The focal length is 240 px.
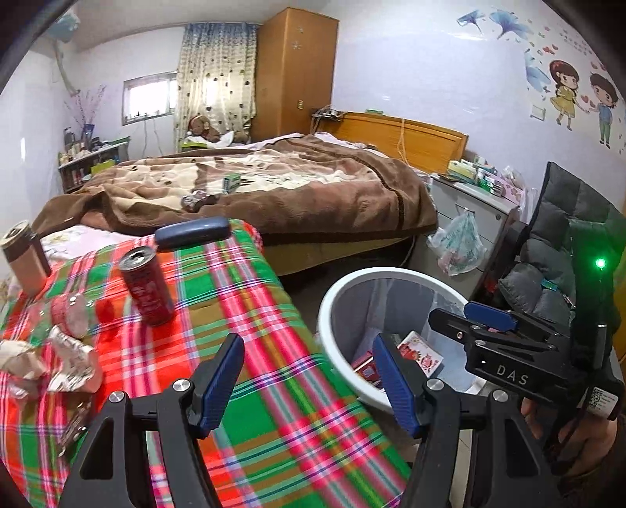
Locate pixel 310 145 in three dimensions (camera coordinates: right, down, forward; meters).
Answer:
(0.001, -0.915, 1.537)

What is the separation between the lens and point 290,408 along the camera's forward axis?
0.612ft

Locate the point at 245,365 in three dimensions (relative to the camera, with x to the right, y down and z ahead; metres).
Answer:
(-0.063, 0.089, 0.217)

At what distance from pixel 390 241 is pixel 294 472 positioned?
0.974 m

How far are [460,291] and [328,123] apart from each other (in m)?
1.783

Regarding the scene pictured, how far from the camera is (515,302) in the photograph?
1.465ft

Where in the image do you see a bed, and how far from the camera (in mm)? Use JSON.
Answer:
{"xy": [274, 195], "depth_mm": 716}

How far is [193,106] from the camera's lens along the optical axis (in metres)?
1.839

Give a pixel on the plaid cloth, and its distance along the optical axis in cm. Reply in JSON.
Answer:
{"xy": [243, 312], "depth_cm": 27.1}

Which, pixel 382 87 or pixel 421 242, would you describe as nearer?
pixel 421 242

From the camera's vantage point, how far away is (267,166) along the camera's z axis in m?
1.178

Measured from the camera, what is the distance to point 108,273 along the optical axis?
30.1 cm

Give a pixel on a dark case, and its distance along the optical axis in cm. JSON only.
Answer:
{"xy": [192, 231], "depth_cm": 38.3}

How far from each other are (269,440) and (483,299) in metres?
1.136

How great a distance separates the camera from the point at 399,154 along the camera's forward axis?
1.360 meters

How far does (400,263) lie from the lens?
3.726 ft

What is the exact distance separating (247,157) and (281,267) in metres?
0.999

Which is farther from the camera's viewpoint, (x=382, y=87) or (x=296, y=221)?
(x=382, y=87)

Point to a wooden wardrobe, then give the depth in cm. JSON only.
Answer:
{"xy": [295, 74], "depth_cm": 156.5}

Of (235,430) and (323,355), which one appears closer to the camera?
(235,430)

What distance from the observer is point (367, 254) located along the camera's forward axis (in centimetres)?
110.2
